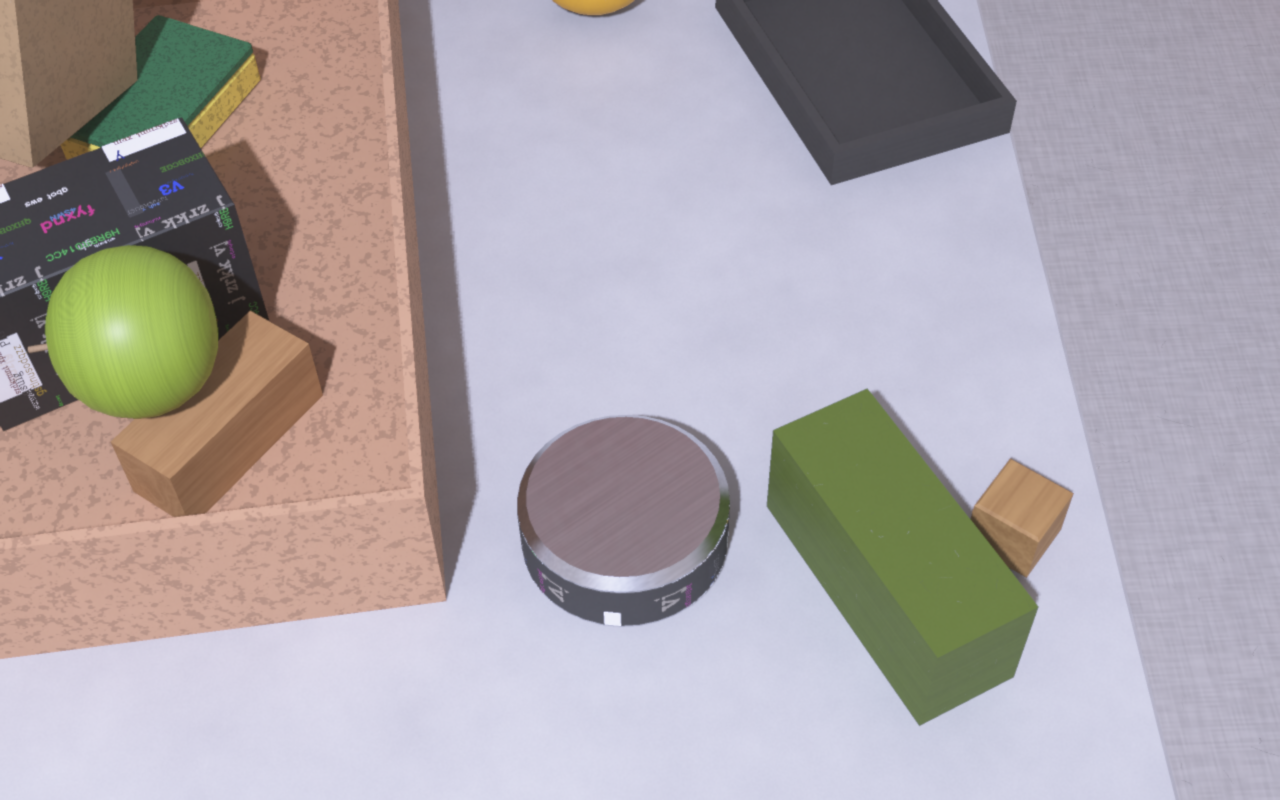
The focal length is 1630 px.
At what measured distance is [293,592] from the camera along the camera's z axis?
63.6 cm

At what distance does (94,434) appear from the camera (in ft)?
2.320

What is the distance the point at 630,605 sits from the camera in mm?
631

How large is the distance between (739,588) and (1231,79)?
4.796 feet

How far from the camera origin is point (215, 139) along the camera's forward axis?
0.819m

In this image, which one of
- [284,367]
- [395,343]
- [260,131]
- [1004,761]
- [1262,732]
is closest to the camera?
[1004,761]

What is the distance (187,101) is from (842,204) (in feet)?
1.068

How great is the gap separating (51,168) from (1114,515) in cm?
110.0

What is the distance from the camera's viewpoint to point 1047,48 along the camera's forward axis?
75.88 inches

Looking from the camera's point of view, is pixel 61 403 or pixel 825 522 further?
pixel 61 403

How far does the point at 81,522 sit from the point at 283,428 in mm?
91

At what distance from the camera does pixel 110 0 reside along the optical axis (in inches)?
30.00

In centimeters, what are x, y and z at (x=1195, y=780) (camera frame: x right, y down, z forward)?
(46.5, 31.9, 136.1)

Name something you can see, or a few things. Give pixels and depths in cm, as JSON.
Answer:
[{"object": "can", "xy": [623, 520], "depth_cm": 63.7}]

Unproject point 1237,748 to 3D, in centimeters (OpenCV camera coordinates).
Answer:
(50.7, 29.6, 137.8)

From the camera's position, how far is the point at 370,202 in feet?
2.594

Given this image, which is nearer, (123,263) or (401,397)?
(123,263)

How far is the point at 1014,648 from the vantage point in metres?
0.609
